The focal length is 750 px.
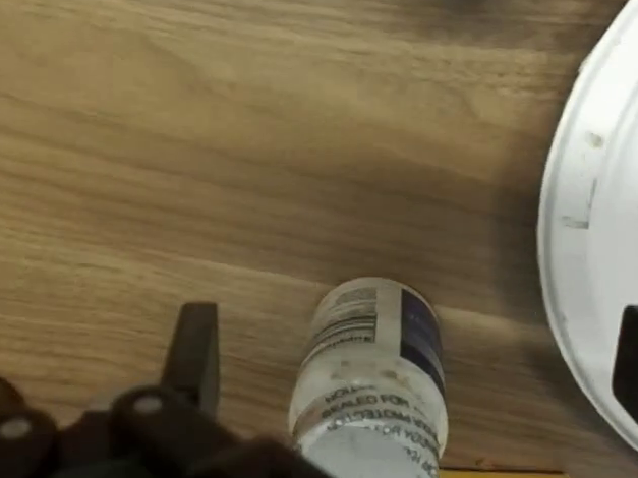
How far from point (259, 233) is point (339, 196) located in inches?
1.26

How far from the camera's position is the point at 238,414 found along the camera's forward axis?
0.966ft

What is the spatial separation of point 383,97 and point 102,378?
0.516 feet

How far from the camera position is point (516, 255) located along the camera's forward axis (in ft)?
0.85

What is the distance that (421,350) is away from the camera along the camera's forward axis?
227 mm

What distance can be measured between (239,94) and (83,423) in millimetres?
154

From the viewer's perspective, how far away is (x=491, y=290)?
0.869ft

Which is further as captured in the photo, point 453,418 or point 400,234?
point 453,418

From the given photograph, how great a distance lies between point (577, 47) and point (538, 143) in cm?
3.2

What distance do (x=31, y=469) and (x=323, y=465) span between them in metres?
0.11

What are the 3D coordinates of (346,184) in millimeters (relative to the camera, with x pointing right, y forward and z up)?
(9, 257, 19)

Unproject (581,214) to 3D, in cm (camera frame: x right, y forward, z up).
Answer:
(8.0, 23.3, 0.8)

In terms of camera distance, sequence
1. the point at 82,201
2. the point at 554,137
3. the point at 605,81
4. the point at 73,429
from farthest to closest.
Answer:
the point at 82,201, the point at 554,137, the point at 605,81, the point at 73,429

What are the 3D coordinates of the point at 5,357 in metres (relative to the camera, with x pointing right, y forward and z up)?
(-0.128, 0.298, -0.048)

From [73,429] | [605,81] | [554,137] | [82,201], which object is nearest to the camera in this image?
[73,429]

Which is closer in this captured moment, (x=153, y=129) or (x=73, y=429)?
(x=73, y=429)

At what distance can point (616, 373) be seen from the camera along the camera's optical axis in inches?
6.46

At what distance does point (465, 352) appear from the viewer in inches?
10.80

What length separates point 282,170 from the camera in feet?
0.85

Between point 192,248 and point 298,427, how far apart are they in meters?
0.09

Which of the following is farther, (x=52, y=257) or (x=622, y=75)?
(x=52, y=257)

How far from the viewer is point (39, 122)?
0.858 feet

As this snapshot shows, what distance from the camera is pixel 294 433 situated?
0.20m
